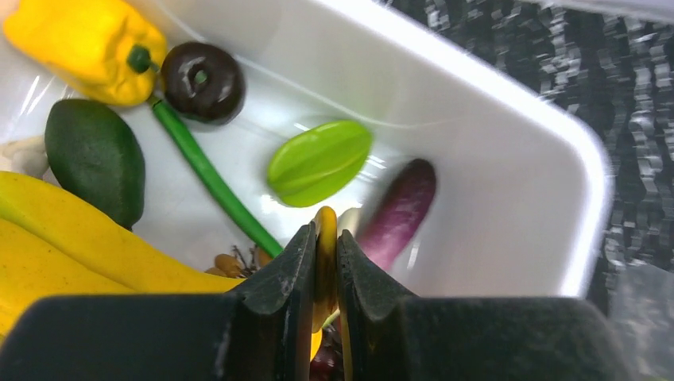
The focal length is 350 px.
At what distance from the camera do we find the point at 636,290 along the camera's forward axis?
403 mm

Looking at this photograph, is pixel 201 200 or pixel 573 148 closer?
pixel 573 148

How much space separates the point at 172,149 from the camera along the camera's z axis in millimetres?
284

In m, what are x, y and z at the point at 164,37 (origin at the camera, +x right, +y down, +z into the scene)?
(-0.128, -0.120, 0.262)

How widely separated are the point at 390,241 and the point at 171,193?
7.33 inches

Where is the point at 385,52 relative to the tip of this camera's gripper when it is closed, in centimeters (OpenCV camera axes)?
(3.3, -10.0, 4.8)

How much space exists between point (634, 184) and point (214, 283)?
49.0cm

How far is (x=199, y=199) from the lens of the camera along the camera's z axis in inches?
11.33

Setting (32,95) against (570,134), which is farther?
(32,95)

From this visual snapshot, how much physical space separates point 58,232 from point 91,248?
0.017 meters

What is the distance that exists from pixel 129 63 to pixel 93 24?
3.0cm

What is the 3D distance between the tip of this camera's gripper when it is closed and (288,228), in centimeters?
16.1

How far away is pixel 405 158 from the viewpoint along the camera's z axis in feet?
1.064

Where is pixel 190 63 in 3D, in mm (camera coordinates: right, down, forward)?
(-99, -92, 241)

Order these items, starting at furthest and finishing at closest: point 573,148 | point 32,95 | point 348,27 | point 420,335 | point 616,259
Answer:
point 616,259 > point 32,95 > point 573,148 > point 348,27 > point 420,335

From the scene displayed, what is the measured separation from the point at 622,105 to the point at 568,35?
110mm

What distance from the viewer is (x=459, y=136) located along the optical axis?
25.5cm

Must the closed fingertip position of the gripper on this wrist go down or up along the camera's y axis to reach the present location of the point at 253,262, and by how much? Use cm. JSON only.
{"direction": "down", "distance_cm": 3.8}

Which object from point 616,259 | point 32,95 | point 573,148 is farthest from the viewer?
point 616,259

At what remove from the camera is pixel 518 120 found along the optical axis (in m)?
0.207

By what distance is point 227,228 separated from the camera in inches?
11.43

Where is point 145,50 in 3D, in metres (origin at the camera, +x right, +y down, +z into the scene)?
(-0.133, -0.103, 0.245)

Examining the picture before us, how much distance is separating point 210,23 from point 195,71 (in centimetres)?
3.5

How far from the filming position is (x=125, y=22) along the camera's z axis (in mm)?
227

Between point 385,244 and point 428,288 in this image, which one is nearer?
point 385,244

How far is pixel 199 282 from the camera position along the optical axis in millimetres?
178

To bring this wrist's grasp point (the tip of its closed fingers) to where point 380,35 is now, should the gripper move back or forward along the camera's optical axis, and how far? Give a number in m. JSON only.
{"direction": "forward", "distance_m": 0.037}
